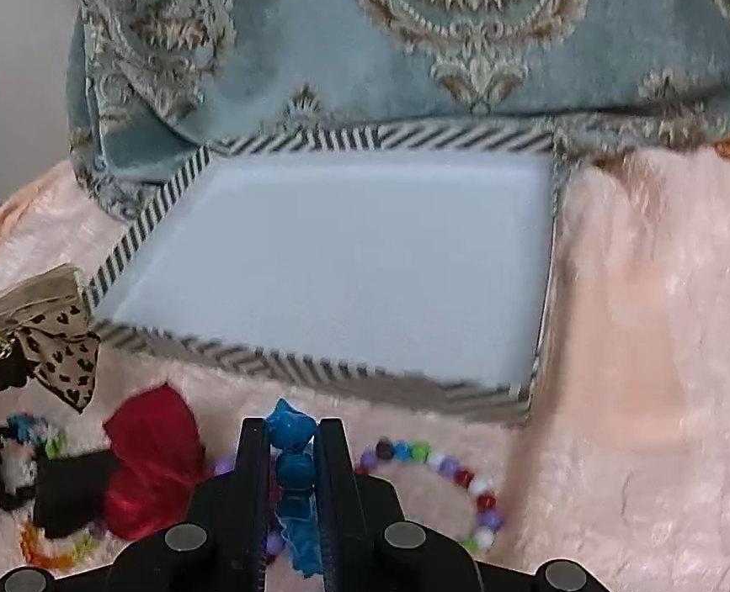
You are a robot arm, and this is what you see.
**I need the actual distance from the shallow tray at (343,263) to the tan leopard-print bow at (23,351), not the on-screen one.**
22.0 cm.

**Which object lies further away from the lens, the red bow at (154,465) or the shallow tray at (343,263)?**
The shallow tray.

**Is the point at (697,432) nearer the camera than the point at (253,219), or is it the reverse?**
The point at (697,432).

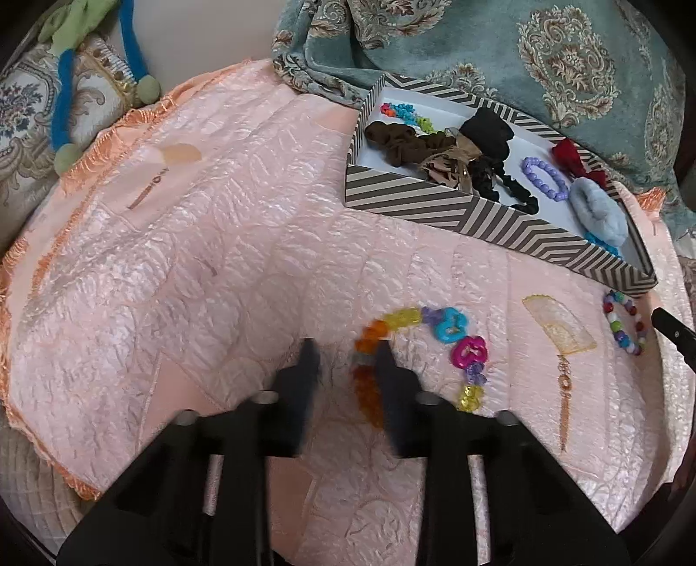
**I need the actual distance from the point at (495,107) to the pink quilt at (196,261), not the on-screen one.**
36.8 cm.

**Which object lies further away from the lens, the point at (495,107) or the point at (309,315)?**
The point at (495,107).

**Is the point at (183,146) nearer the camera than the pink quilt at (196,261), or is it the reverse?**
The pink quilt at (196,261).

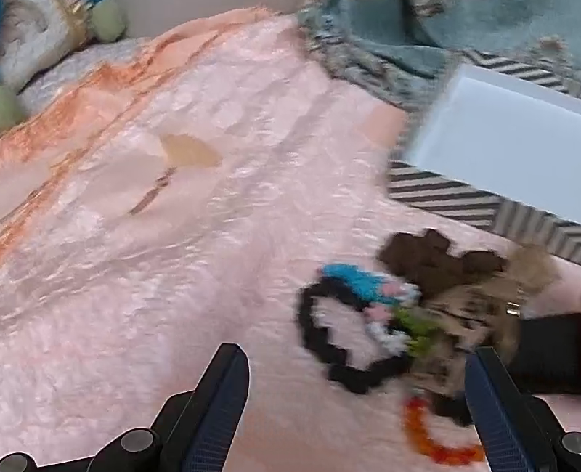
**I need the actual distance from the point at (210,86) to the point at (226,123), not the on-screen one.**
6.2 cm.

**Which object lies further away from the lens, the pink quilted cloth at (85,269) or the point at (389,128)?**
The point at (389,128).

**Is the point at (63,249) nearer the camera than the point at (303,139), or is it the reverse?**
The point at (63,249).

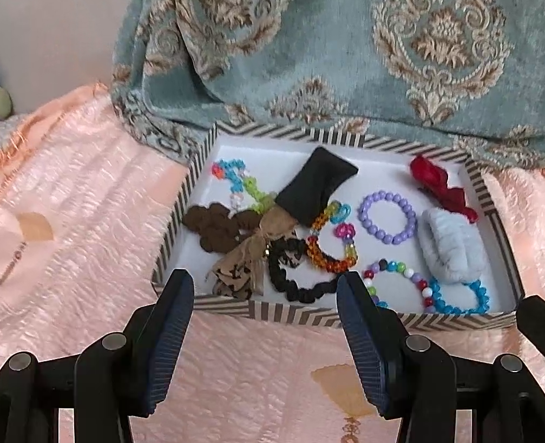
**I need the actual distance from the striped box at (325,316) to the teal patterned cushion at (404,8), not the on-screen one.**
39.2 cm.

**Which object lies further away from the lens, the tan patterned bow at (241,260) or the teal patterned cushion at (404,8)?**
The teal patterned cushion.

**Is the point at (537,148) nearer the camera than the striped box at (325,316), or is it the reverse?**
The striped box at (325,316).

